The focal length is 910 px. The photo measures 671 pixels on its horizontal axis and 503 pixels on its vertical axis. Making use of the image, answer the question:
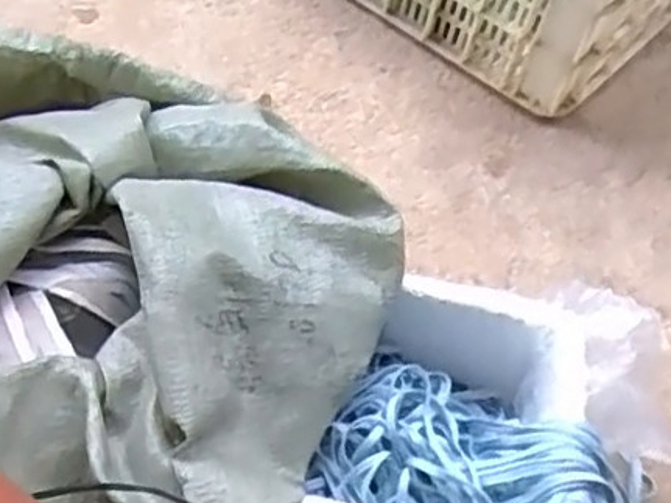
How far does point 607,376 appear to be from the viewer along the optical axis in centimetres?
79.5

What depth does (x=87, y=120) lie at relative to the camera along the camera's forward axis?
0.884 m

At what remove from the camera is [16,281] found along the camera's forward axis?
786 millimetres

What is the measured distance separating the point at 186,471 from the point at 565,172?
2.218 feet

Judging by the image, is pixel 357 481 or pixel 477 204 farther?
pixel 477 204

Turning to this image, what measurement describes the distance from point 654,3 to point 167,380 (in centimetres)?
86.4

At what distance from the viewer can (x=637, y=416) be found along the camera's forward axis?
2.697ft

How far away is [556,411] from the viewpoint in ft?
2.619

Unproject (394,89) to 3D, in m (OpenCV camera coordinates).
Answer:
(0.077, -0.218, 1.211)

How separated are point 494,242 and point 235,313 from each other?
44.2 centimetres

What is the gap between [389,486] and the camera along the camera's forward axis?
0.789m

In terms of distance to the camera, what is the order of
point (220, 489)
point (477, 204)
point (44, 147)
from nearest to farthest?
point (220, 489) → point (44, 147) → point (477, 204)

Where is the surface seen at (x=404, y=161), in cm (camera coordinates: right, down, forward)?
(8.4, -11.4, 114.2)

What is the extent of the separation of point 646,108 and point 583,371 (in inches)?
22.44

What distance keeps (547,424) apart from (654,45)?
2.386ft

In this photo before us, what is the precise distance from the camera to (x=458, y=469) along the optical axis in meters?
0.786

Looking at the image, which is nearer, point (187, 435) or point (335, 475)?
point (187, 435)

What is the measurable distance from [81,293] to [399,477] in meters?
0.315

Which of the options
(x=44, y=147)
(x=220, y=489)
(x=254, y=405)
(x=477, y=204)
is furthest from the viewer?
(x=477, y=204)

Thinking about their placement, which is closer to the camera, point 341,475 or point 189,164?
point 341,475

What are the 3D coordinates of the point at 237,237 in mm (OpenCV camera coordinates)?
(-85, -12, 772)

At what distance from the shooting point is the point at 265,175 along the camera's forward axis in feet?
2.801

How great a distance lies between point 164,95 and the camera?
0.937 m
